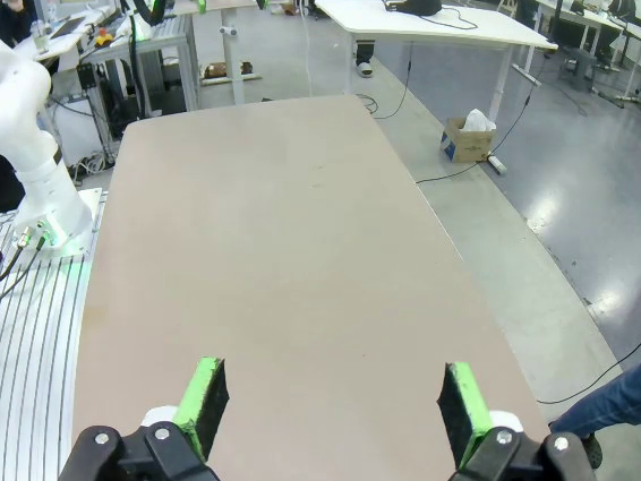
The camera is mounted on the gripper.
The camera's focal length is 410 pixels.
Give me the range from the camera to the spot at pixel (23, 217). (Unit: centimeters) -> 76.5 cm
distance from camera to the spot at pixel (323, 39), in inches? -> 160.2 in
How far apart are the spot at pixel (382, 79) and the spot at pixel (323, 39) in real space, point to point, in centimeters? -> 119.3 cm
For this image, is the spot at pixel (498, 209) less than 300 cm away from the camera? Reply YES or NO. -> YES
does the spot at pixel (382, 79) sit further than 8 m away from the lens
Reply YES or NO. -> NO
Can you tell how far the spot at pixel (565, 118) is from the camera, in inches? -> 123.2 in
